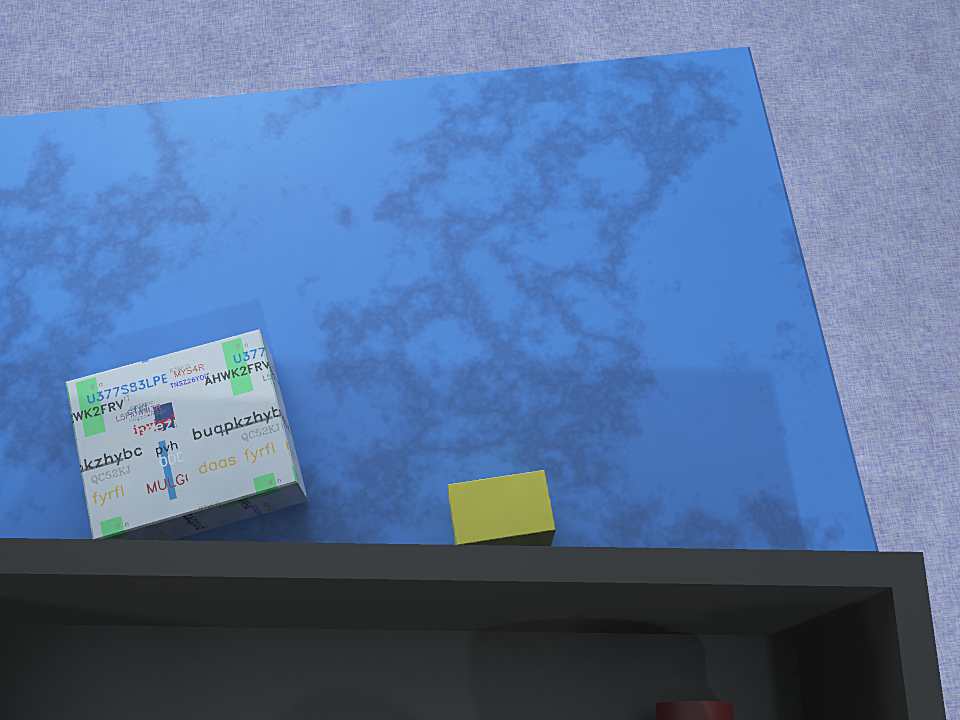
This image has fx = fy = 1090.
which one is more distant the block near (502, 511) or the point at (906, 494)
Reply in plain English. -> The point at (906, 494) is further away.
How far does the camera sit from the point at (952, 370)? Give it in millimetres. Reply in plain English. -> It's 1345 mm away.
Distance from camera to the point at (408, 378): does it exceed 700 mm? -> no
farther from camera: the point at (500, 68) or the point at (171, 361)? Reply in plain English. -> The point at (500, 68) is the more distant one.
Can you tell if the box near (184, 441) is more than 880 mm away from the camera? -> no
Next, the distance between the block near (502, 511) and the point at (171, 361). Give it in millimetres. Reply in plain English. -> About 162 mm apart.
